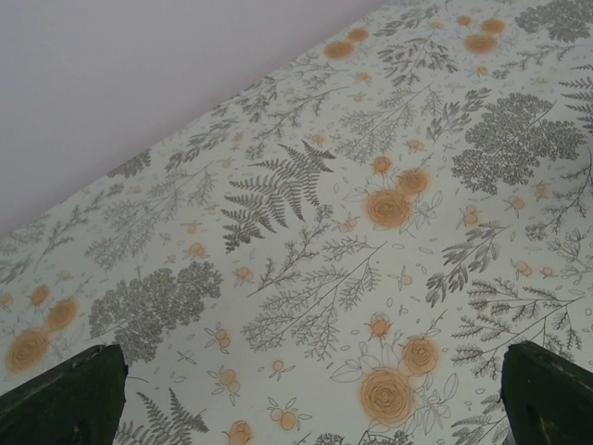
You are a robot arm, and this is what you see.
Which one is less deep in the scene, point (16, 236) or point (112, 294)?

point (112, 294)

How far does point (114, 331) lie from the point of view of this shot, in inches?

14.5 inches

Camera-to-point (288, 134) range, in inches?

18.5 inches

Which one is more in the foreground, point (191, 111) or point (585, 266)?

point (585, 266)

I'm checking: point (116, 320) further than 6.9 inches from the camera?

yes

Let me check the distance from point (116, 320) to point (114, 331). Use inches.

0.4 inches

